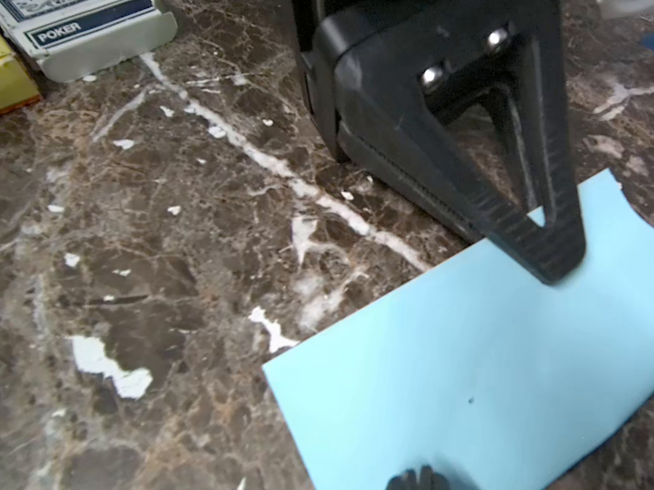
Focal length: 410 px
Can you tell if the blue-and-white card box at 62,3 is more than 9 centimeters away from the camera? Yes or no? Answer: Yes.
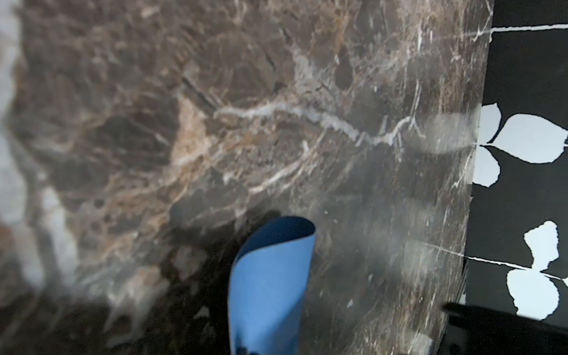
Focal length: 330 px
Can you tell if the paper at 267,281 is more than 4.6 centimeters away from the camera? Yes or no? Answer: Yes.
